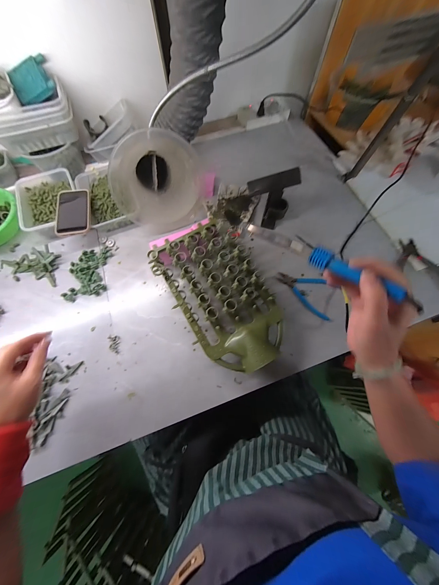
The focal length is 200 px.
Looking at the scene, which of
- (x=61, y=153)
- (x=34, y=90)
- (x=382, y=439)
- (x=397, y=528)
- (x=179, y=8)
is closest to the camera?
(x=397, y=528)

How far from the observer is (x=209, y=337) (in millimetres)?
456

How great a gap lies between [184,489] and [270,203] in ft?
2.188

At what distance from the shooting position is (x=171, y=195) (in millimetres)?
578

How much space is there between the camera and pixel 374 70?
733 millimetres

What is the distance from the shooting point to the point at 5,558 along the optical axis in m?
0.241

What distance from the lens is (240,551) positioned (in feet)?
0.596

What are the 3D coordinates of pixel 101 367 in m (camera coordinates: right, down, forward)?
(-0.258, 0.164, 0.436)

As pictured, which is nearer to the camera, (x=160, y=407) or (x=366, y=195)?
(x=160, y=407)

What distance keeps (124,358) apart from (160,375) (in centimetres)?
9.1

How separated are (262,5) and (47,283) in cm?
98.1

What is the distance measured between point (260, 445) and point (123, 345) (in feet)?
1.129

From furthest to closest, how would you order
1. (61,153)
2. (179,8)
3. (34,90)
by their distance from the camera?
(61,153), (34,90), (179,8)

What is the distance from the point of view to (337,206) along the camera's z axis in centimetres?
59.3

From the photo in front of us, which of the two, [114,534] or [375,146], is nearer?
[375,146]

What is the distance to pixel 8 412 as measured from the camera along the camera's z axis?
0.261 metres

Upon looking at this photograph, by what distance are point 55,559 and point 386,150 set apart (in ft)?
5.496

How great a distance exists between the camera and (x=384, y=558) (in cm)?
16.1

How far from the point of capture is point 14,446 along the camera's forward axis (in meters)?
0.264

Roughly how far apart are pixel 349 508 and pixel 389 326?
0.617ft

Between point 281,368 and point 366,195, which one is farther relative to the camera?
point 366,195

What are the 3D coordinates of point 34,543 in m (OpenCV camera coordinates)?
(-0.551, 0.748, 0.595)

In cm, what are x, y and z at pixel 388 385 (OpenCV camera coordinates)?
(21.7, 12.0, 25.7)
